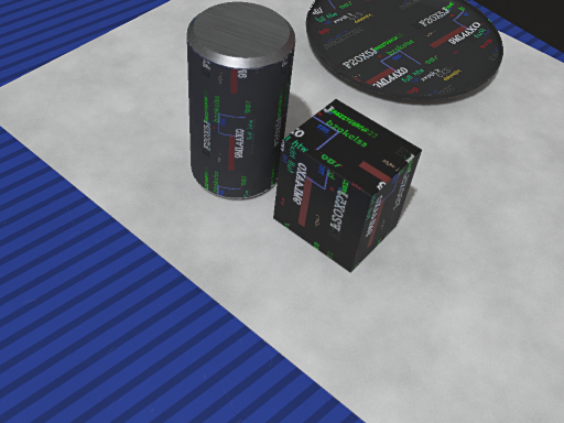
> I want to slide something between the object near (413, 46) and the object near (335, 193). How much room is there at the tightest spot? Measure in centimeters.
10
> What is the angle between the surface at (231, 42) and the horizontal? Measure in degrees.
0
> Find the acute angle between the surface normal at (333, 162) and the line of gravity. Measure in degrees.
1
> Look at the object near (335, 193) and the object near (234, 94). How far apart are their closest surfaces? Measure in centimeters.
2
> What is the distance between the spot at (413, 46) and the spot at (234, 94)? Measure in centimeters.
27
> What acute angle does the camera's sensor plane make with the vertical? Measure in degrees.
49
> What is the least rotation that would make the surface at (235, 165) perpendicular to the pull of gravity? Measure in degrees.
90
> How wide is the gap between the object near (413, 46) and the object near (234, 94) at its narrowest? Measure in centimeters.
10
